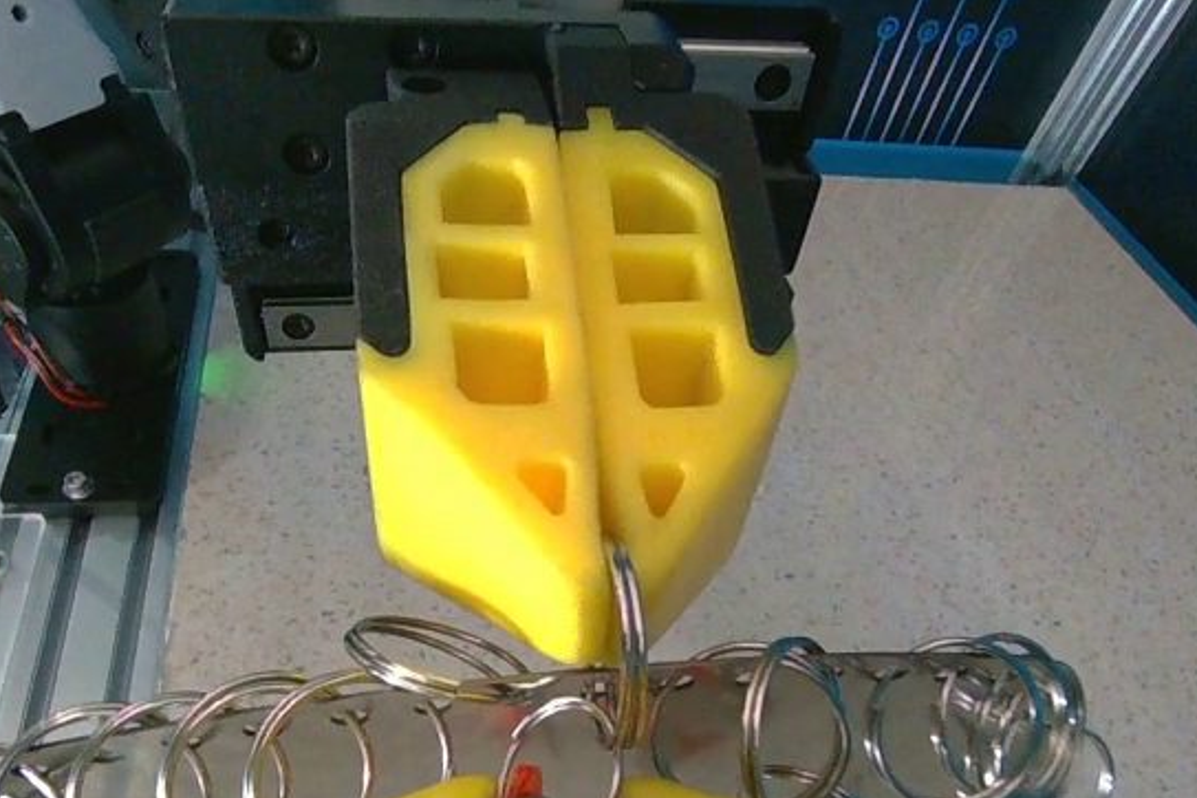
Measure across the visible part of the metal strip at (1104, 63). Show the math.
Real size ≈ 5.6 cm
Edge pixels: (1082, 49), (1138, 85)
Size in pixels = √((1138 - 1082)² + (85 - 49)²) = 67 px
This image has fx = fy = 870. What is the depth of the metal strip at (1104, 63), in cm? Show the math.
Depth = focal length · real size / size in pixels = 870 · 5.6 / 67 = 72.7 cm
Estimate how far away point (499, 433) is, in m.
0.091
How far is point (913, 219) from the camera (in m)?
0.689
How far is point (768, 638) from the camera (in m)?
0.413
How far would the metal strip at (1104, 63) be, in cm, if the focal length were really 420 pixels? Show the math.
Depth = focal length · real size / size in pixels = 420 · 5.6 / 67 = 35.1 cm
